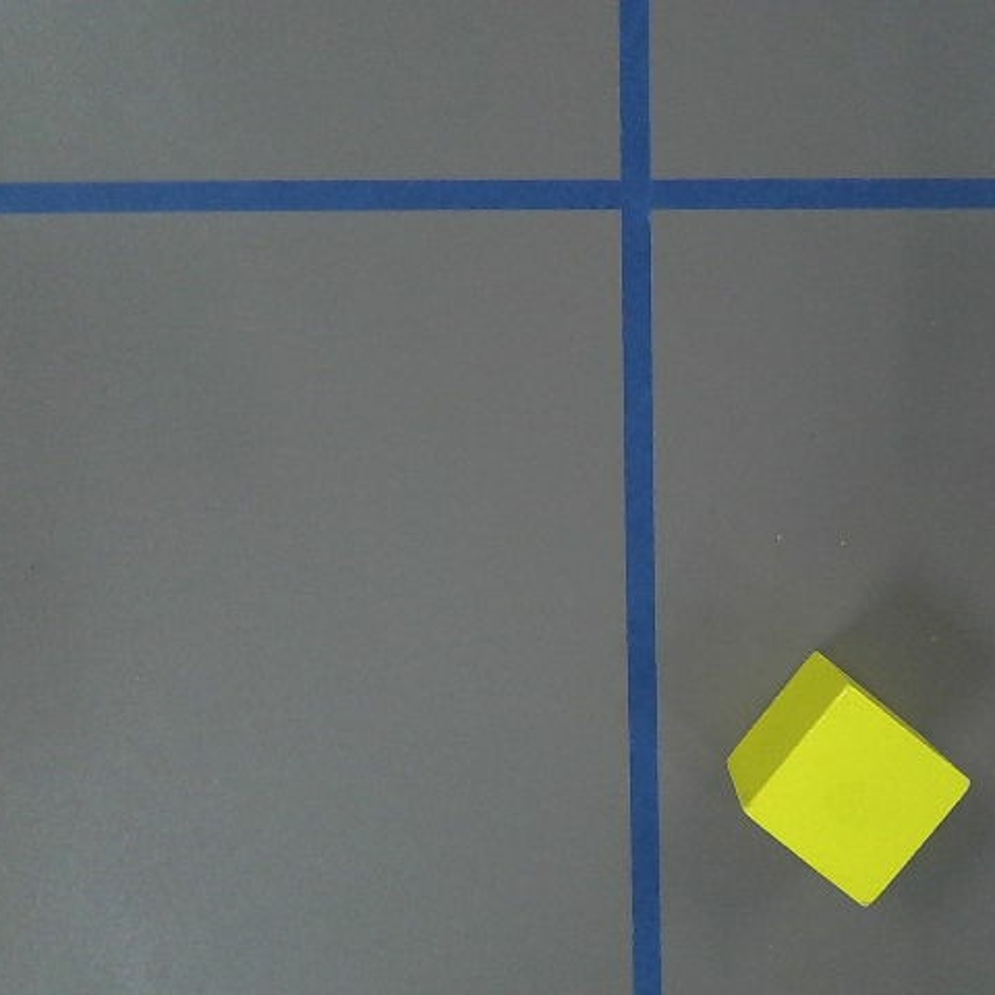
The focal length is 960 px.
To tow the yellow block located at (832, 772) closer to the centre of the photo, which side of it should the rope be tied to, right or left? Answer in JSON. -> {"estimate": "left"}
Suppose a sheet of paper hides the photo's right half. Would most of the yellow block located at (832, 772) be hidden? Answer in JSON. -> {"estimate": "yes"}
